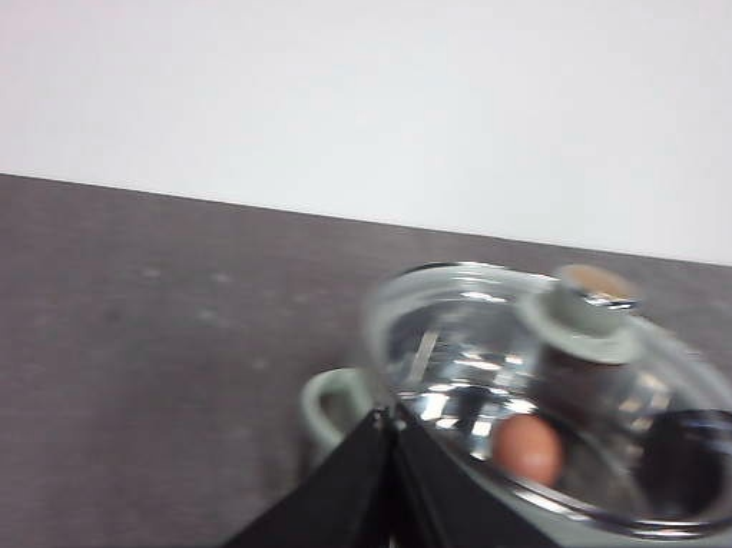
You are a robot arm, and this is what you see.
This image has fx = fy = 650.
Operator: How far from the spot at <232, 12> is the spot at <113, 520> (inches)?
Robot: 21.3 in
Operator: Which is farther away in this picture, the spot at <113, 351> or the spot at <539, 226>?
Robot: The spot at <539, 226>
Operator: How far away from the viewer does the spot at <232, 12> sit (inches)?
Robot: 28.0 in
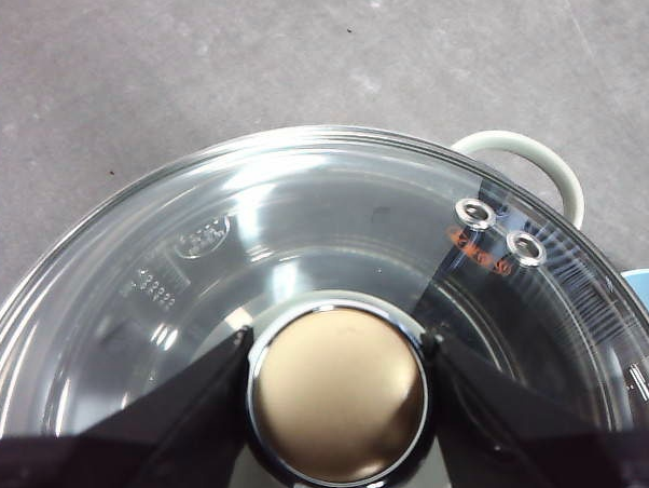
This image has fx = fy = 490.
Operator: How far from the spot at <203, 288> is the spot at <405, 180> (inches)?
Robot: 3.8 in
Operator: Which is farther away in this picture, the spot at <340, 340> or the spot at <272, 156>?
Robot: The spot at <272, 156>
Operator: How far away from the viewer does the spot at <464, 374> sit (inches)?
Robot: 3.9 in
